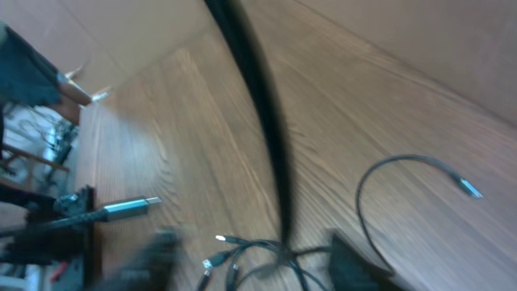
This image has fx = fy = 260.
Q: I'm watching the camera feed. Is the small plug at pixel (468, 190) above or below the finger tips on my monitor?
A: above
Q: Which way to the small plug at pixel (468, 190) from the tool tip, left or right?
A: right
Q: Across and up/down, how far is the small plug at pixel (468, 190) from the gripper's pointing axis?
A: right 0.296 m, then down 0.139 m
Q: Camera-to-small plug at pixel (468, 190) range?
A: 0.364 m
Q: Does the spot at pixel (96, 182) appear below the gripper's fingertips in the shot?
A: no
